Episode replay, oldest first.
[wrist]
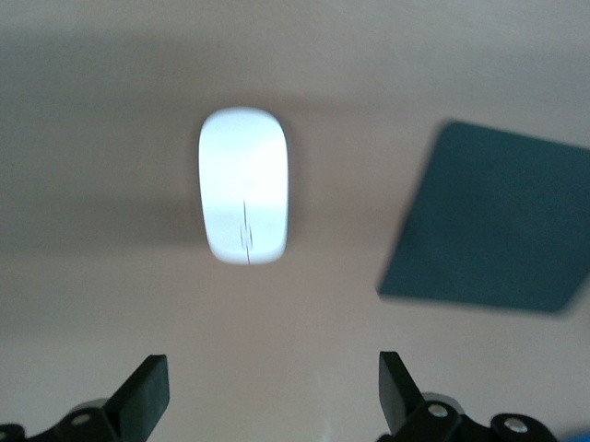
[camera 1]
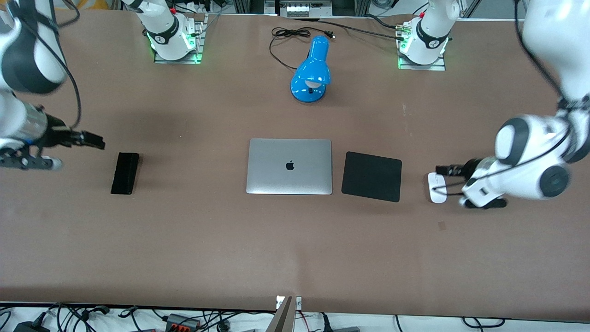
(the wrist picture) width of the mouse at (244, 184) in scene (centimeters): 6.1
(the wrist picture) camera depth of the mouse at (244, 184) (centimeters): 24.9
